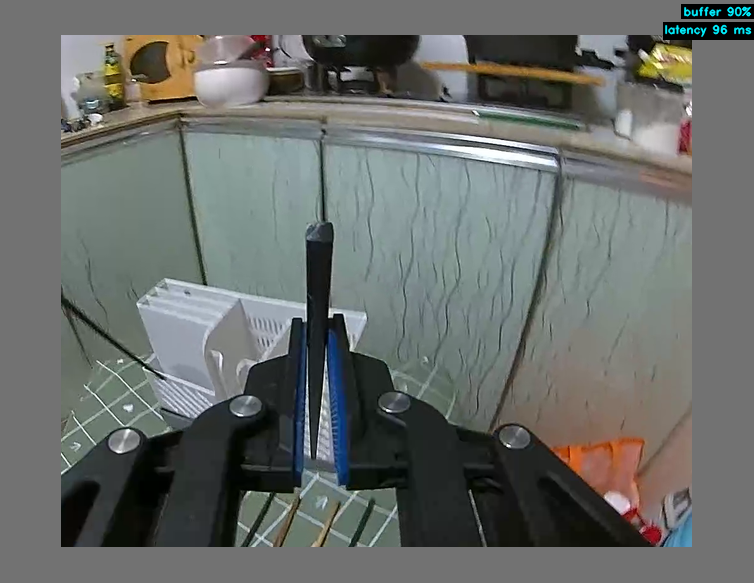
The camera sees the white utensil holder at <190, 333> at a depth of 36.2 cm.
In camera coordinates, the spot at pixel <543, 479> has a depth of 6.6 cm.
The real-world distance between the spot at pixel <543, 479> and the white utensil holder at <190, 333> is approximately 36.9 cm.
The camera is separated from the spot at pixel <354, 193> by 74.1 cm.
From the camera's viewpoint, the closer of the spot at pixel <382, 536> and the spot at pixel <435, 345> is the spot at pixel <382, 536>.
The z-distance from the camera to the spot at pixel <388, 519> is 37.2 cm.
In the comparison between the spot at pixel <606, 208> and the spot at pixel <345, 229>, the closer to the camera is the spot at pixel <606, 208>.
